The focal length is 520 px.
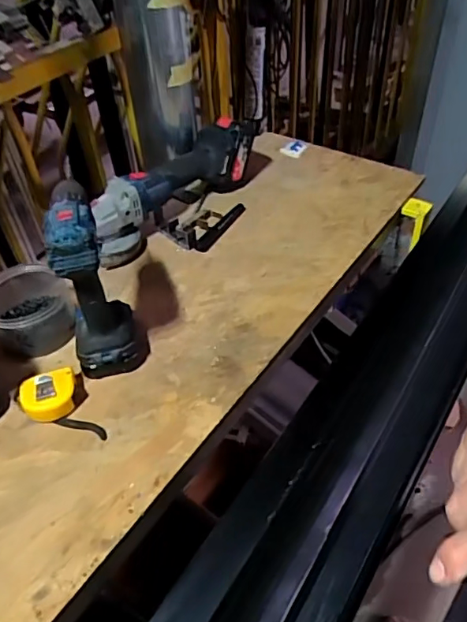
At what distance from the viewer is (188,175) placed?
0.930 meters

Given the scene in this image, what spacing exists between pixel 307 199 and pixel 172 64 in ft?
1.072

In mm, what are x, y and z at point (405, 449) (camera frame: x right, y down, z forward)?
(174, 141, 525)

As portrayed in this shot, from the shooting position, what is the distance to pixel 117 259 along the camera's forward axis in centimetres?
83.6

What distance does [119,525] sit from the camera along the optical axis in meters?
0.545

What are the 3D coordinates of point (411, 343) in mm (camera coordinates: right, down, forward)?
(212, 39, 618)

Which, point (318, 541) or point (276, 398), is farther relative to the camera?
point (276, 398)

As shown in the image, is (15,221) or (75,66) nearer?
(75,66)

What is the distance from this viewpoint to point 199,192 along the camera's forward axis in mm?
1006

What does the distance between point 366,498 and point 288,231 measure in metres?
0.503

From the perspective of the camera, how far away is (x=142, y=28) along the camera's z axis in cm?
84.6

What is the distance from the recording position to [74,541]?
53.5cm

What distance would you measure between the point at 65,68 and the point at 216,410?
2.370 feet

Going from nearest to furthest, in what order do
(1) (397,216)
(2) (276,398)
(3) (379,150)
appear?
1. (1) (397,216)
2. (2) (276,398)
3. (3) (379,150)

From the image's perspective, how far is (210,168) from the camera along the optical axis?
944 mm

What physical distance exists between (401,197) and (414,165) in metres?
1.014

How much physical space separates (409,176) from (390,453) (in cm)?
63.0

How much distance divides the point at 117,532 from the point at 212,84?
4.082 ft

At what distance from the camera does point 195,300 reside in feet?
2.589

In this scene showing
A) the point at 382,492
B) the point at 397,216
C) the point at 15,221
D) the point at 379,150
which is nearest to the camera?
the point at 382,492

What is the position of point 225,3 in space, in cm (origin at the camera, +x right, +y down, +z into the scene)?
(-1.9, -70.6, 121.2)

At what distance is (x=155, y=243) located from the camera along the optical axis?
2.905ft

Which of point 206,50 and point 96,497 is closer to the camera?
point 96,497
